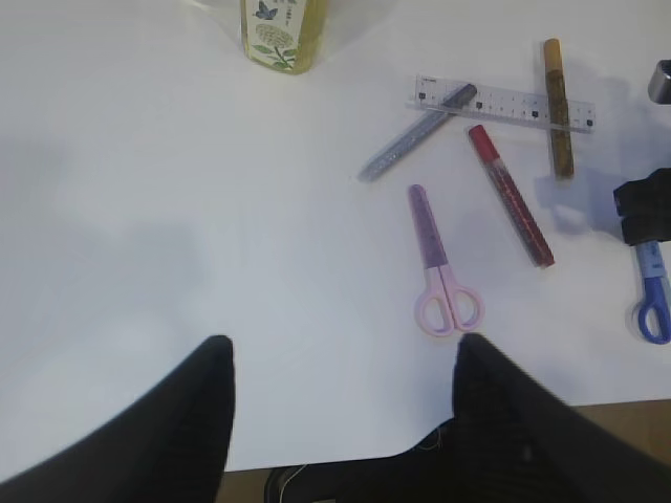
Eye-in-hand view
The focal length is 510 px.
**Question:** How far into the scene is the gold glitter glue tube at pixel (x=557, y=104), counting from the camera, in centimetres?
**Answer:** ~44.7 cm.

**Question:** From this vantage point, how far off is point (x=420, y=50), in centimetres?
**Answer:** ~45.2 cm.

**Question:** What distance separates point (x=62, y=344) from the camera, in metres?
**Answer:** ~0.359 m.

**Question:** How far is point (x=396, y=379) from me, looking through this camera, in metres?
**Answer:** ~0.387 m.

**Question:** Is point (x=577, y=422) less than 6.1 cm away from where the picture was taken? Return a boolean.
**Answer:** False

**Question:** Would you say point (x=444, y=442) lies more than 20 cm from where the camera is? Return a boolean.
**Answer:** True

